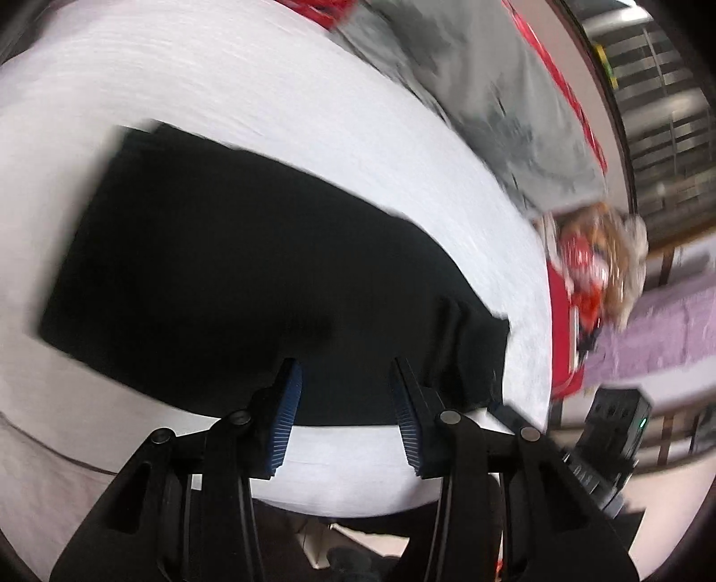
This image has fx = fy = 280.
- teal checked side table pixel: Not in this picture.
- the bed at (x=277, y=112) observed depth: 17.7 centimeters.
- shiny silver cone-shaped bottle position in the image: Shiny silver cone-shaped bottle not visible.
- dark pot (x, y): Not found.
